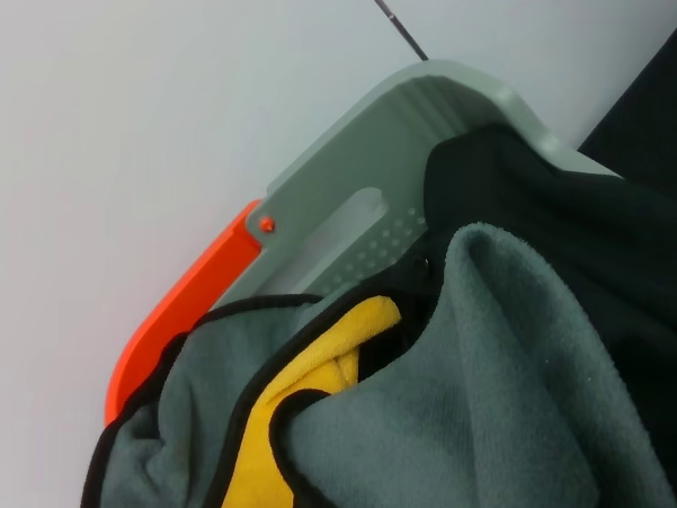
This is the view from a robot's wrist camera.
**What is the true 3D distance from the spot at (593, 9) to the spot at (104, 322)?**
16.8 inches

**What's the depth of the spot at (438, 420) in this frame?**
9.4 inches

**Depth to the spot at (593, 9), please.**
21.0 inches

